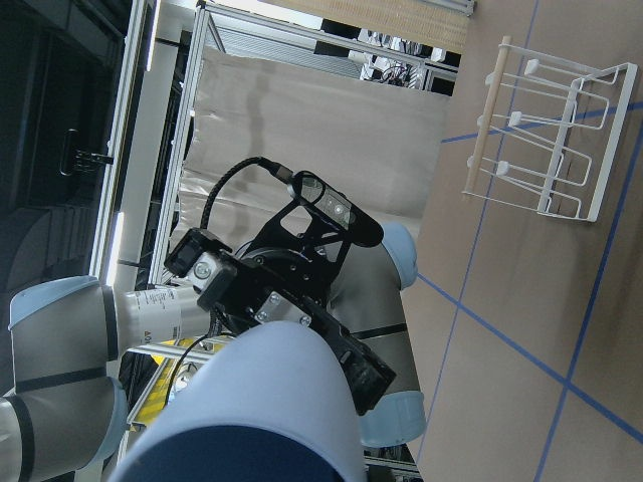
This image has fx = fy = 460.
1. I'd like the distance from the camera to pixel (459, 382). Tell me briefly.
About 988 mm from the camera.
2. Work out how far pixel (309, 363) is from pixel (459, 382). Tell me briefly.
Approximately 914 mm.
3. From the camera's point of view, which is nearer: pixel (153, 298) or pixel (550, 203)? Tell me briefly.
Pixel (153, 298) is the nearer one.
4. For this image, is pixel (291, 410) less than 66 mm away from the camera? Yes or no?
No
5. Depth reading at pixel (388, 216)? Tell me briefly.
1875 mm, roughly.
6. Report the depth value at pixel (322, 420). Tell me briefly.
Estimated at 133 mm.
7. What depth would a depth sensor at the camera report for pixel (309, 363)? Tell me briefly.
Somewhere near 164 mm.
8. how far apart pixel (388, 216) and pixel (153, 298)
Tell me briefly.
Roughly 1383 mm.
